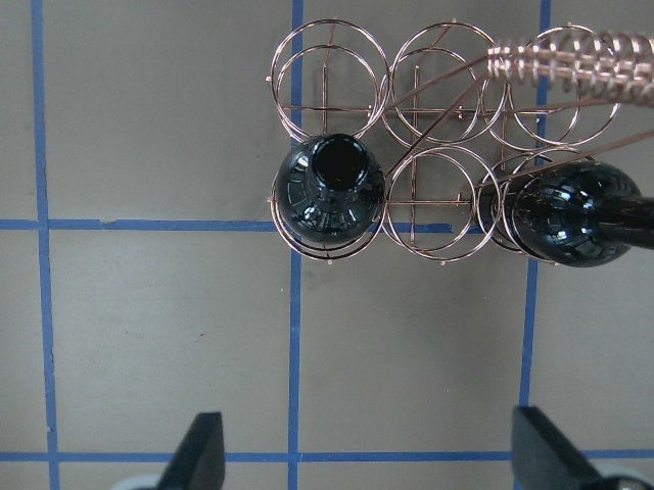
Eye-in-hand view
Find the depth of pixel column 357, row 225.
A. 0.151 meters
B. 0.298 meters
B.

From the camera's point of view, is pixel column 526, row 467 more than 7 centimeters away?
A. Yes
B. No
A.

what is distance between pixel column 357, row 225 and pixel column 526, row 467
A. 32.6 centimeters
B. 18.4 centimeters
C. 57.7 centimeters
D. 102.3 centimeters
B.

